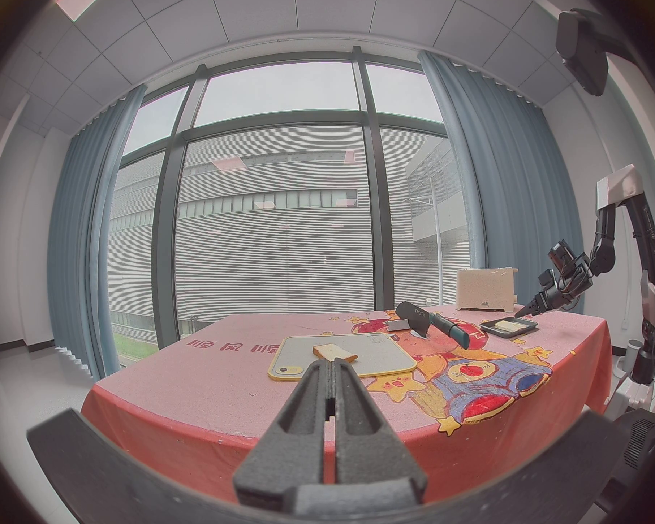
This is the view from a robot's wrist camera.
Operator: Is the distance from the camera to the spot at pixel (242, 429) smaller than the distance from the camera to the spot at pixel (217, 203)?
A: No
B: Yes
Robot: B
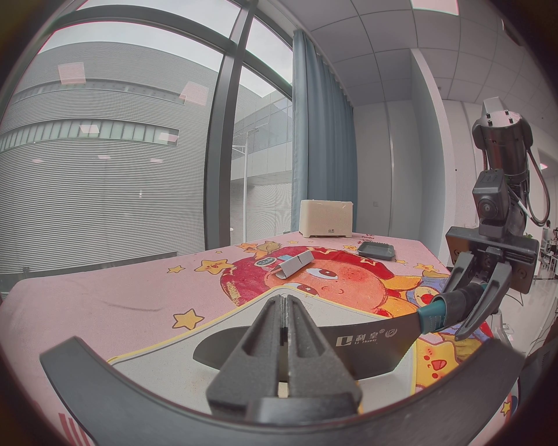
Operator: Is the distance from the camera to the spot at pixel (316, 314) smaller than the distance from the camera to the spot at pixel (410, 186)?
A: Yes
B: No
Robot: A
